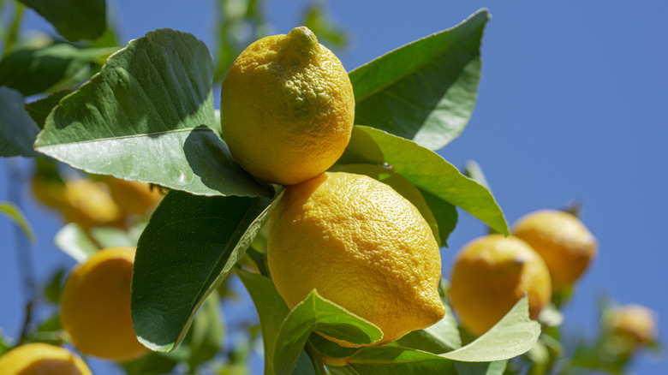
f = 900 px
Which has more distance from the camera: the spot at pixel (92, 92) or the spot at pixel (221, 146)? spot at pixel (221, 146)
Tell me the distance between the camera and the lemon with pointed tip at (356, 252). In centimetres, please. 35.9
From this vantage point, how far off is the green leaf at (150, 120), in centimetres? 35.3
